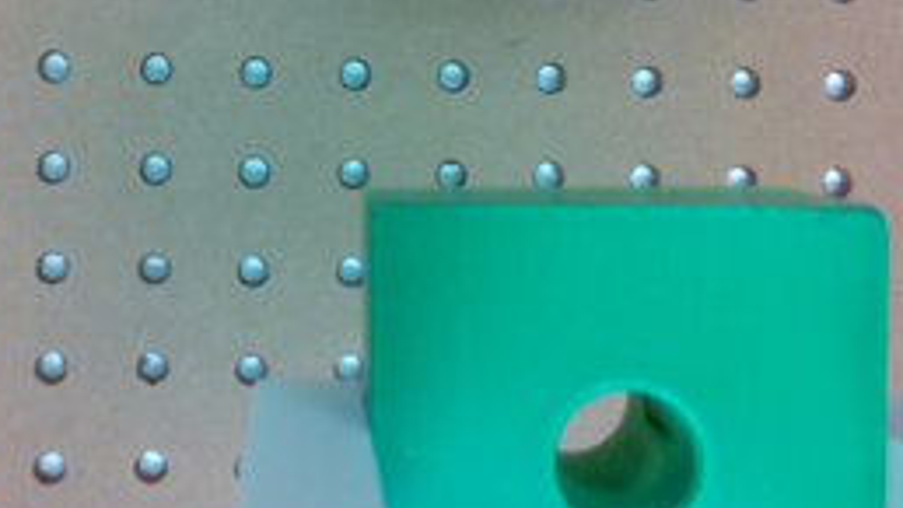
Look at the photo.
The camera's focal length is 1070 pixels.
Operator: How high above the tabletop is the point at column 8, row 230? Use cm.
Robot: The point at column 8, row 230 is 0.0 centimeters above the tabletop.
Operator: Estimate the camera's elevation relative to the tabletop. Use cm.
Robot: The lens's height over the tabletop is 27.5 centimeters.
